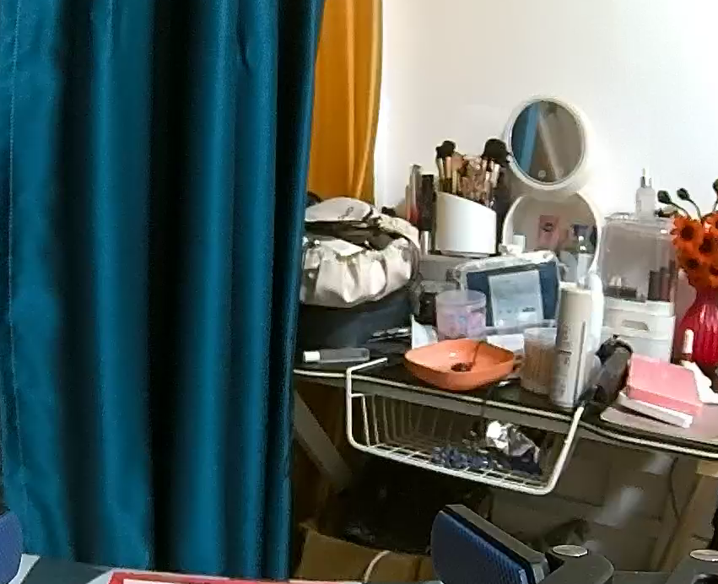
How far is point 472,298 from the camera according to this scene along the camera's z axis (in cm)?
107.8

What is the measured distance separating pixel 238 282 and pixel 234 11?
368mm

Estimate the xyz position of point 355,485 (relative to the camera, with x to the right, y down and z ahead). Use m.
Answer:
(0.000, 0.401, 1.279)

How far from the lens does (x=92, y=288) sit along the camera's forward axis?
2.248 ft

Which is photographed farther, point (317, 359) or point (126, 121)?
point (317, 359)

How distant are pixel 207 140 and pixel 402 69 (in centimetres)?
76.2

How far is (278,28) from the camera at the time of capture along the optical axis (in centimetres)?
80.4

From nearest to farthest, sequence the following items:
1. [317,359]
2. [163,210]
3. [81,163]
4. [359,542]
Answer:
[81,163], [163,210], [317,359], [359,542]

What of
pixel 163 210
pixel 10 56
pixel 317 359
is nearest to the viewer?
pixel 10 56

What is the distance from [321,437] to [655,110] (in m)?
0.994

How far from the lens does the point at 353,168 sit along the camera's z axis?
4.380ft

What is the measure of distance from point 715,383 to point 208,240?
956 millimetres

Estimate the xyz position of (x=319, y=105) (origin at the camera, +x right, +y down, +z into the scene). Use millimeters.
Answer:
(-72, -397, 1302)

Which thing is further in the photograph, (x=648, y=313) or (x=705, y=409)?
(x=648, y=313)

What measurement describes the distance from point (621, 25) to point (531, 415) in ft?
2.948

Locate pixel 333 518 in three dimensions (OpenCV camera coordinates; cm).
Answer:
(-4.2, 45.3, 121.5)

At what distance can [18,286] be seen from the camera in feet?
2.222

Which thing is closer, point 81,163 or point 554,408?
point 81,163

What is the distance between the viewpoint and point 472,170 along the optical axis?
1.230 m

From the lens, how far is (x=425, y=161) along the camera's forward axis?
1.367m

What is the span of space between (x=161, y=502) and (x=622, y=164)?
3.580ft

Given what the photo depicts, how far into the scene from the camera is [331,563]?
1160mm

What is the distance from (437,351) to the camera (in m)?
0.986
